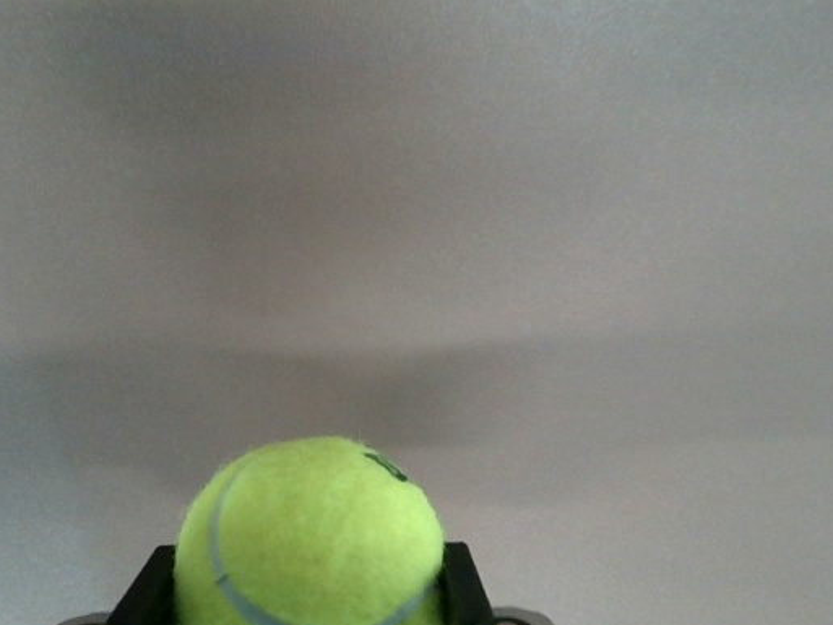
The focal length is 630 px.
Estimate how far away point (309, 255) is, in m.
0.182
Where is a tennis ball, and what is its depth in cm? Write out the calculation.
Position in the image: (310, 547)
Endpoints: (176, 581), (435, 581)
Span in pixels = 435 − 176 = 259 px
Physical span ≈ 5.5 cm
Depth = focal length × physical span ÷ span in pixels = 630 × 5.5 ÷ 259 = 13.4 cm
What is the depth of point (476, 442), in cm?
21.5
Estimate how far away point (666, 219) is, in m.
0.174
